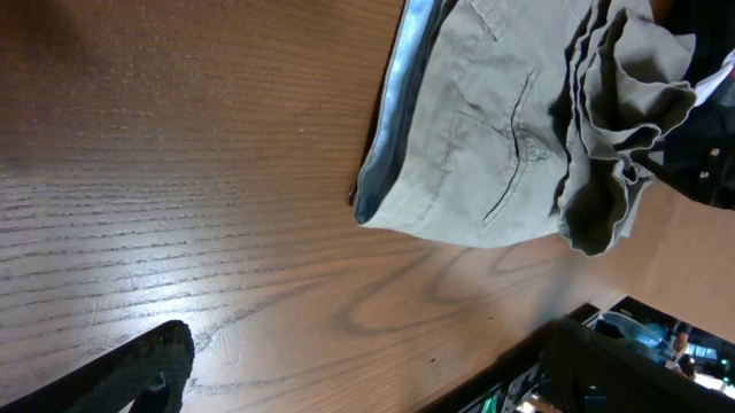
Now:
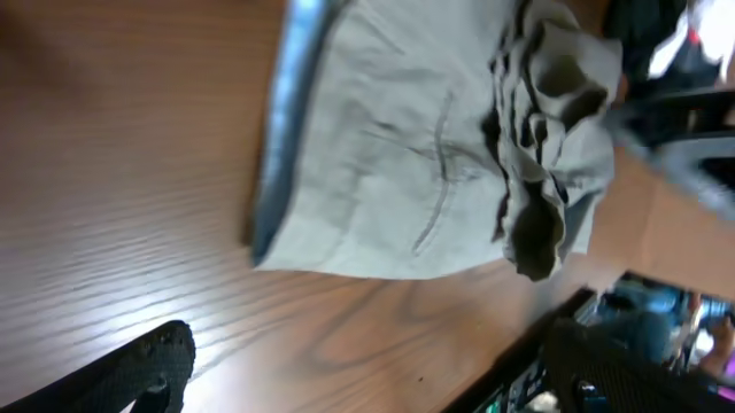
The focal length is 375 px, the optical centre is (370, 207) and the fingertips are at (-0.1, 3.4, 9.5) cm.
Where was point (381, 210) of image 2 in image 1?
[465, 181]
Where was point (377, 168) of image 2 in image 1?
[466, 143]
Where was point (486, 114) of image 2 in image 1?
[555, 99]
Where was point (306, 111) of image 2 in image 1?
[418, 91]
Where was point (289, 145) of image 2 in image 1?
[399, 119]
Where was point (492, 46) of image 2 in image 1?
[571, 35]
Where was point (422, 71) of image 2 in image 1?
[508, 58]
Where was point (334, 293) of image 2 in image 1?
[378, 260]
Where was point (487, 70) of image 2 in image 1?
[563, 58]
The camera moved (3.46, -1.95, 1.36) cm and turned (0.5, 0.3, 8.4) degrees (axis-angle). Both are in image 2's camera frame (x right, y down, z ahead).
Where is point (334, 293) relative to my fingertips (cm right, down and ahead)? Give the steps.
In image 1: (378, 260)
Lens distortion: small
Without the rotation = (378, 260) rotated by (-0.5, -0.3, -8.4) degrees = (384, 262)
Shift in x = 384 − 334 = 50 px
Pixels from centre = 384 − 370 = 14 px
Depth = (focal length × move right − pixels from centre × move ahead) / shift = (375 × 3.46 − 14 × 1.36) / 50 = (1297.5 − 19.04) / 50 = 1278.46 / 50 = 25.6 cm
Right of the camera = (x − centre x) × depth / focal length = (334 − 370) × 25.6 / 375 = -2.5 cm
Down from the camera = (y − centre y) × depth / focal length = (293 − 207) × 25.6 / 375 = 5.9 cm
Offset = (right, down, depth) − fingertips = (-2.5, 5.9, 25.6) − (-0.1, 3.4, 9.5) = (-2.4, 2.5, 16.1) cm
Between the fingers? no
